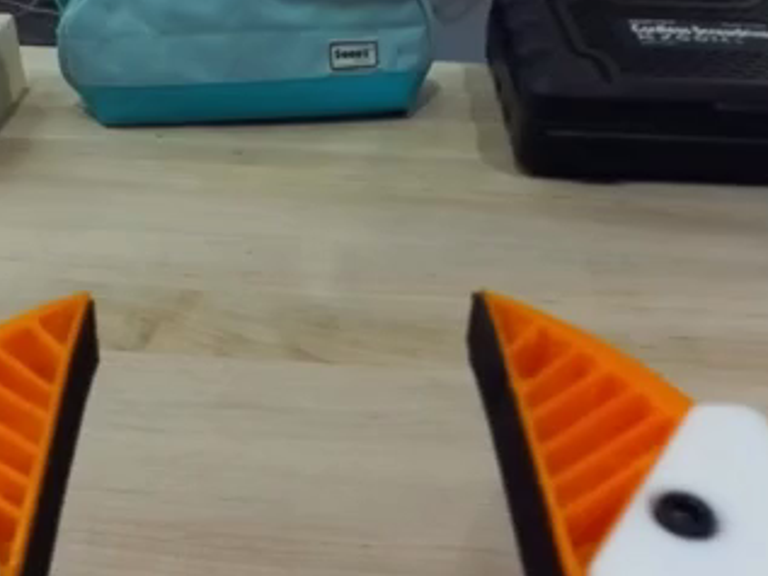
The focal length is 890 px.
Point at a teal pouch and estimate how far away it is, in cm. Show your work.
Location: (248, 30)
Endpoints: (56, 40), (434, 24)
Apparent size = √((434 - 56)² + (40 - 24)²) = 378 px
True size ≈ 23.8 cm
Depth = focal length · true size / apparent size = 890 · 23.8 / 378 = 56.0 cm
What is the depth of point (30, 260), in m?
0.458
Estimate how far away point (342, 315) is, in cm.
42.5
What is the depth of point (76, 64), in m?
0.551
